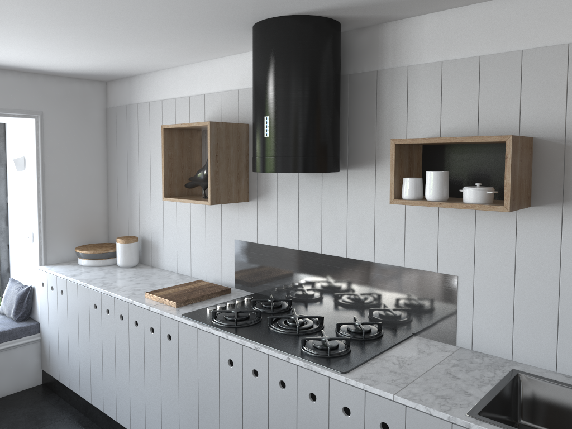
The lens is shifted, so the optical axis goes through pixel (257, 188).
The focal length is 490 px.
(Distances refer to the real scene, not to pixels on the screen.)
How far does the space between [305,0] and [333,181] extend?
91cm

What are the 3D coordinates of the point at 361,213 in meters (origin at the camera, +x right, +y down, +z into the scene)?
(0.50, 0.12, 2.36)

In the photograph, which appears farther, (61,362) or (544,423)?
(61,362)

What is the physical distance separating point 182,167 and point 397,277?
147 centimetres

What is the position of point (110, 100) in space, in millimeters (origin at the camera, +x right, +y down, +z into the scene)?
(-1174, -699, 3929)

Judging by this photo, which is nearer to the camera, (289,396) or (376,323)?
(289,396)

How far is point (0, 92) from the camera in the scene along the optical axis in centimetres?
339

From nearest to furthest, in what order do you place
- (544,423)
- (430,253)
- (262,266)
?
(544,423) → (430,253) → (262,266)

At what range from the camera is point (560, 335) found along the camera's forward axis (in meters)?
1.80

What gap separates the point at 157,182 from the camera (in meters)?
3.51

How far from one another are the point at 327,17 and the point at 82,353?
253cm

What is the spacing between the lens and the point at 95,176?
12.9 ft

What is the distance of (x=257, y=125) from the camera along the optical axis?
2.25m

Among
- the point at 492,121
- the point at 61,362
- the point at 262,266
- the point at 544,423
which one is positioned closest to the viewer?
the point at 544,423

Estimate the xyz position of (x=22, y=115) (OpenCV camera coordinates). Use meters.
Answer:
(-1.67, -0.51, 3.50)

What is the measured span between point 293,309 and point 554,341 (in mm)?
1097

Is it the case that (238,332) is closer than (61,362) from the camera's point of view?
Yes

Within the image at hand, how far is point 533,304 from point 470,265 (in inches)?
10.3

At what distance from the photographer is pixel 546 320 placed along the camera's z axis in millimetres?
1832

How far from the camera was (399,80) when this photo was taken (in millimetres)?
2196

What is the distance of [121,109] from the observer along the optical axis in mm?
3800

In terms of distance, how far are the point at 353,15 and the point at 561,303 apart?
4.58 ft

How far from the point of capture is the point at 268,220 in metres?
2.78
